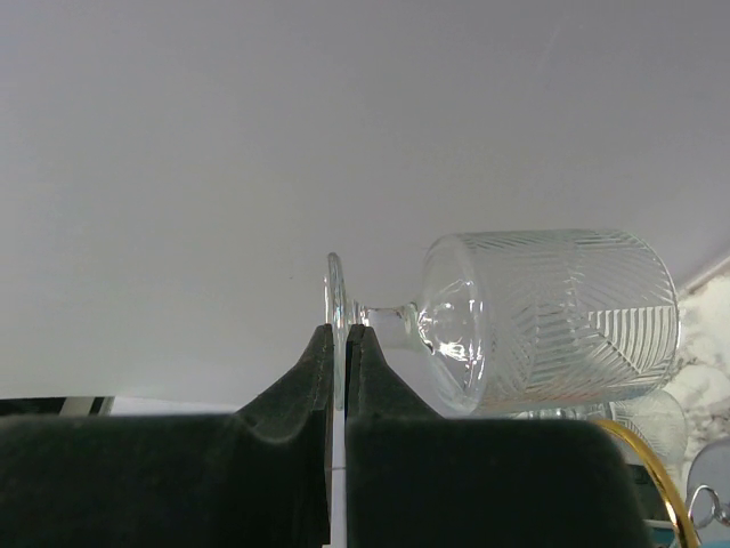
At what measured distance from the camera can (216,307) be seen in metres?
0.67

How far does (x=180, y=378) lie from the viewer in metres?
0.93

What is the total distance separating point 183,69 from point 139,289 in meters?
0.38

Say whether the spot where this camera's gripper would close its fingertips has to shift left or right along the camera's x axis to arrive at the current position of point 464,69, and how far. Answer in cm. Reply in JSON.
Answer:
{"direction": "right", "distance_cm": 7.9}

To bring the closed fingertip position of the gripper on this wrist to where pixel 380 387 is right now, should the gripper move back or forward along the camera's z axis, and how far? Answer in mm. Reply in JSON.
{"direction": "back", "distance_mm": 58}

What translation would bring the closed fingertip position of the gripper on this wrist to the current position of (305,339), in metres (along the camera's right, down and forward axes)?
(-0.102, 0.087, 0.613)

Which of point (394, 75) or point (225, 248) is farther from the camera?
point (225, 248)

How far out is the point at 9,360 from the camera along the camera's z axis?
858 mm

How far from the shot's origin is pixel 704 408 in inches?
19.98

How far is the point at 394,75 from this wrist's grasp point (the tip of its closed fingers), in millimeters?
264

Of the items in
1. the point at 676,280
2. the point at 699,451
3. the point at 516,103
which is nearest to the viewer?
the point at 516,103

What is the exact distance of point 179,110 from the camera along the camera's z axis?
375 mm

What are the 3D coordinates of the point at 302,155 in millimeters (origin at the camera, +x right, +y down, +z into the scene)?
(-61, -113, 418)

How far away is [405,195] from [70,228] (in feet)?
1.27

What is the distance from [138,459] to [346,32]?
0.34m

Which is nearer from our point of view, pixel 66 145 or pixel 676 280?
pixel 66 145

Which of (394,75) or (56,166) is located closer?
(394,75)

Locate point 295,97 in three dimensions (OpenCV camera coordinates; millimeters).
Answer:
(-59, -146, 363)

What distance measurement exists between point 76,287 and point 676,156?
28.83 inches

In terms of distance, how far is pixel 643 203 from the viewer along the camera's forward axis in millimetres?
449

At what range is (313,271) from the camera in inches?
23.02

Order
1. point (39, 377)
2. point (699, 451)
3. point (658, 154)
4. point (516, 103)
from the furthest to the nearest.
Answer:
point (39, 377) → point (699, 451) → point (658, 154) → point (516, 103)

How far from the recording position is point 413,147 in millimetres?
405

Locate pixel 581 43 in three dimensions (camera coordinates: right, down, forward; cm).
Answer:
(15.2, -16.7, 31.7)

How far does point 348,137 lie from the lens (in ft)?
1.30

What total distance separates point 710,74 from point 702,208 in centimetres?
16.5

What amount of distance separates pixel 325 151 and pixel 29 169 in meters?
0.29
